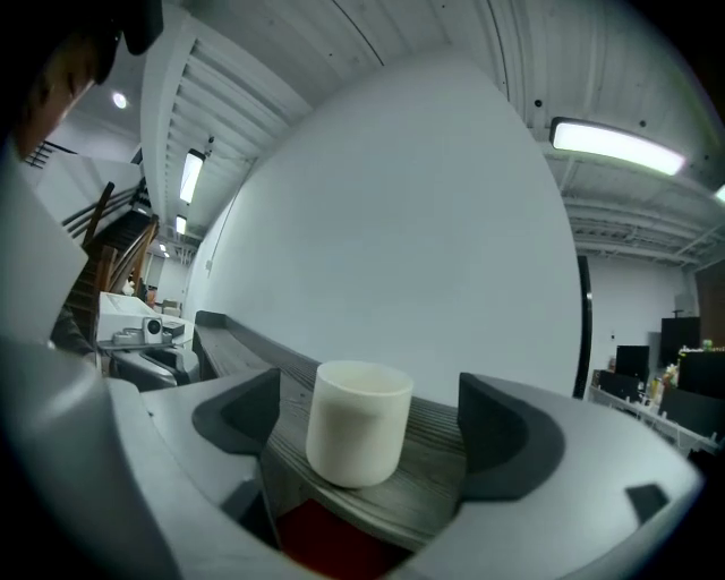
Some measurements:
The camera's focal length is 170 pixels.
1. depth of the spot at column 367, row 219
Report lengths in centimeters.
roughly 32.1 centimeters
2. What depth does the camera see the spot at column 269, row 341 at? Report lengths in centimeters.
roughly 39.3 centimeters
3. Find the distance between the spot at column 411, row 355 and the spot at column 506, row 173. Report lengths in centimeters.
roughly 32.0 centimeters
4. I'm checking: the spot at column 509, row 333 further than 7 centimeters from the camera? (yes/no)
yes
